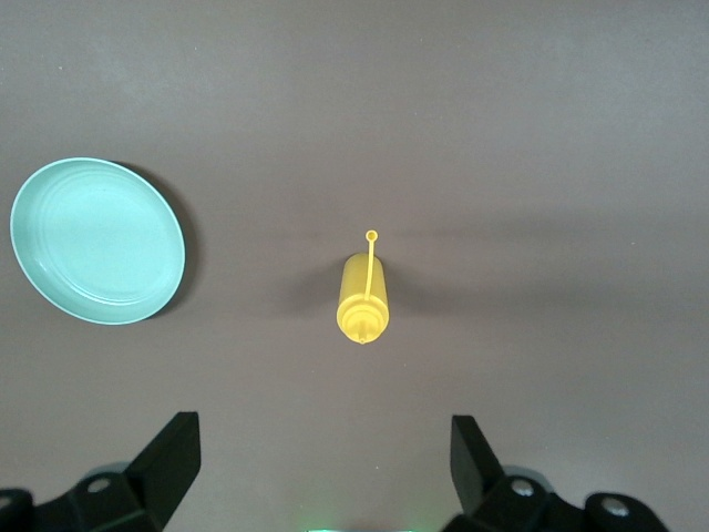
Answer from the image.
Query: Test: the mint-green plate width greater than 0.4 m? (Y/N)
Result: N
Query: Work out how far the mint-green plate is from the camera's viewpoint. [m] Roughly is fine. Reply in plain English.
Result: The distance between the lens and the mint-green plate is 0.51 m.
